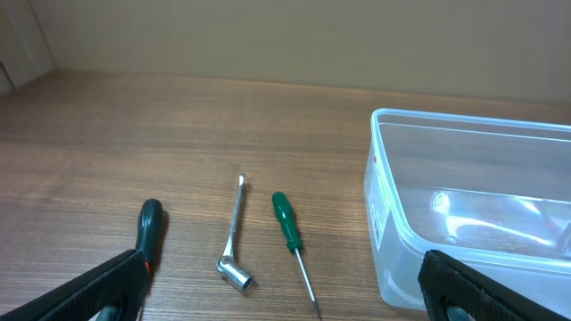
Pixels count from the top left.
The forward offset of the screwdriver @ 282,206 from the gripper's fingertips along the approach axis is 18.7 cm.
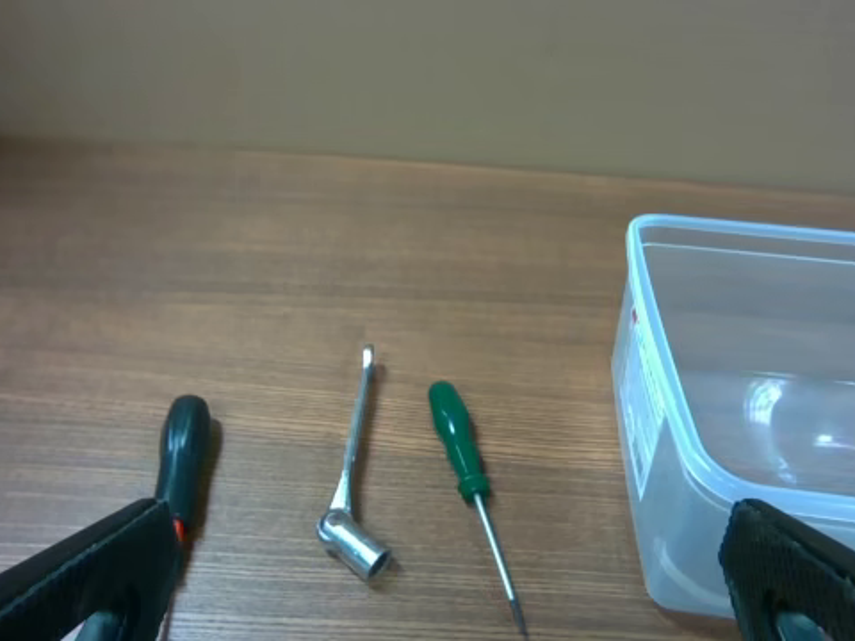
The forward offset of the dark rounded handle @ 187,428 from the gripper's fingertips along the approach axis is 15.9 cm.
